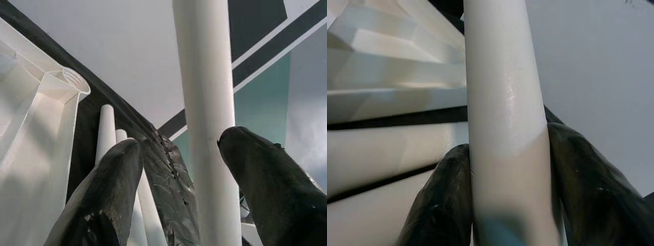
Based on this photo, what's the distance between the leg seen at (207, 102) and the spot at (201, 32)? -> 35 millimetres
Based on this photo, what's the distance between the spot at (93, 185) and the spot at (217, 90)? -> 74 millimetres
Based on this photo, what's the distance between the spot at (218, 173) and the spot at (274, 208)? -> 46 millimetres
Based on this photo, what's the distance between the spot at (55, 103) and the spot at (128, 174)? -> 287 millimetres
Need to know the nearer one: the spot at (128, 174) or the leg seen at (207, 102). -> the spot at (128, 174)
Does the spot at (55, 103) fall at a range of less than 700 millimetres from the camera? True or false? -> true
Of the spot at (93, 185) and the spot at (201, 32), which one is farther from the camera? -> the spot at (201, 32)
